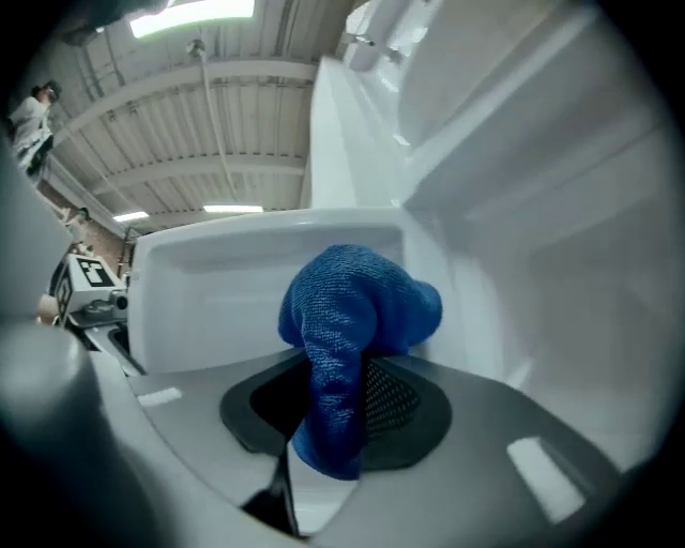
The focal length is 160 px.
[request] What depth does the camera see the spot at [286, 167] at?
[reply] About 251.9 centimetres.
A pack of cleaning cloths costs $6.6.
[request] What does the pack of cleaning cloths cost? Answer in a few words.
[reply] It costs $6.6.
[request] How much distance separates the camera from the spot at [218, 206]?
[reply] About 271.1 centimetres.
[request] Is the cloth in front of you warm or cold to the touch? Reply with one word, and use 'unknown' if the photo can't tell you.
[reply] Unknown
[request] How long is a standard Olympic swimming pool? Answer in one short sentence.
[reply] An Olympic swimming pool is 50 metres long.
[request] Estimate the distance from the camera to the spot at [440, 198].
[reply] About 11.1 centimetres.
[request] Work out how far the cloth at pixel [353, 322] is from the camera's viewpoint.
[reply] About 8.7 centimetres.
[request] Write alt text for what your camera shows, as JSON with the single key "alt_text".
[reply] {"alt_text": "Fisheye view of a blue cloth at a gripper, in front of a white basin, with a high ceiling and lights overhead"}
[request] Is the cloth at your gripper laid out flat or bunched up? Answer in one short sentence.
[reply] The cloth is bunched up.
